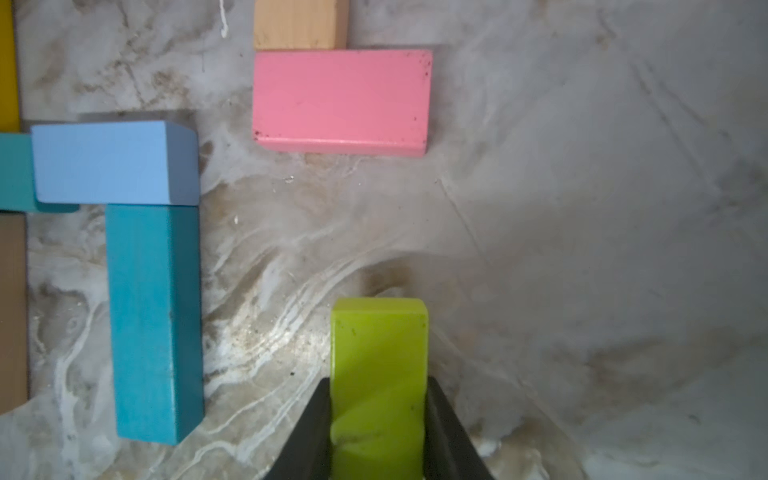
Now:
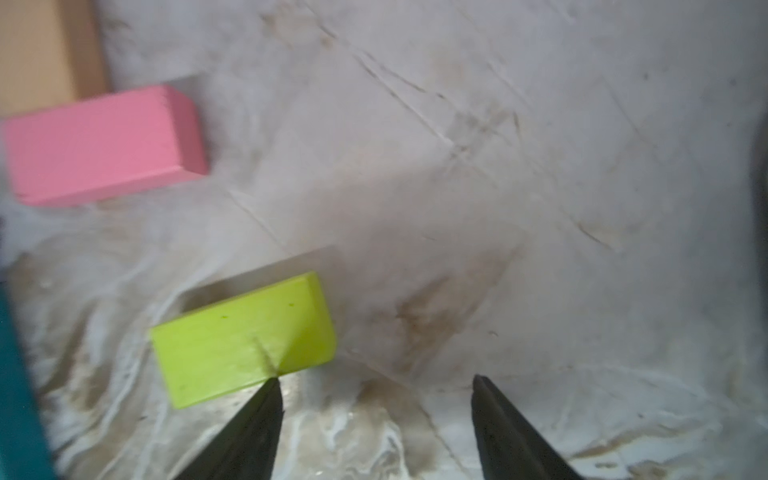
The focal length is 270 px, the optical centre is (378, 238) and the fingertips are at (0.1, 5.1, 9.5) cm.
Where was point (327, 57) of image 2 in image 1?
[597, 58]
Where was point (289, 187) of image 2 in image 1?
[507, 191]
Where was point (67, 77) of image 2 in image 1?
[332, 21]
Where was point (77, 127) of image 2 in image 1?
[329, 76]
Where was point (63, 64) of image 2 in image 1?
[331, 7]
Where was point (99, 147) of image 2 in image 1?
[344, 102]
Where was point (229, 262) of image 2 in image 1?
[419, 251]
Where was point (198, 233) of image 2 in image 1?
[395, 212]
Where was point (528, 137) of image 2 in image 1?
out of view
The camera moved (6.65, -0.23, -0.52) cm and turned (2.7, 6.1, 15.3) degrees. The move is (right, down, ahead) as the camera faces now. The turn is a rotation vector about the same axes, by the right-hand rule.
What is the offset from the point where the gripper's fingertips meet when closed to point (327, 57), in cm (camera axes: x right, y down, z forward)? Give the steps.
Match in image 1: (597, 58)
Lens distortion: small
Corrected for the turn = (597, 58) rotated by (-2.7, -6.1, -15.3) degrees = (501, 44)
Disparity in x = 501 − 327 = 174 px
Pixels from centre = 501 − 378 = 123 px
Depth = (focal length × move right − pixels from centre × move ahead) / disparity = (270 × 6.65 − 123 × (-0.52)) / 174 = (1795.5 − (-63.96)) / 174 = 1859.46 / 174 = 10.7 cm
Right of the camera ≈ -2.0 cm
Down from the camera ≈ -6.7 cm
From the fingertips = (right, down, depth) − fingertips = (-2.0, -6.7, 10.7) − (0.1, 5.1, 9.5) = (-2.1, -11.8, 1.2) cm
Would closing now pinch that exact spot? no
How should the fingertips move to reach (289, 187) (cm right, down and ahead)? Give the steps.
Match in image 1: (507, 191)
Lens distortion: small
Corrected for the turn = (507, 191) rotated by (-2.7, -6.1, -15.3) degrees = (458, 179)
Disparity in x = 458 − 289 = 169 px
Pixels from centre = 458 − 378 = 80 px
Depth = (focal length × move right − pixels from centre × move ahead) / disparity = (270 × 6.65 − 80 × (-0.52)) / 169 = (1795.5 − (-41.6)) / 169 = 1837.1 / 169 = 10.9 cm
Right of the camera ≈ -3.6 cm
Down from the camera ≈ -1.9 cm
From the fingertips = (right, down, depth) − fingertips = (-3.6, -1.9, 10.9) − (0.1, 5.1, 9.5) = (-3.7, -7.0, 1.4) cm
Would closing now pinch that exact spot? no
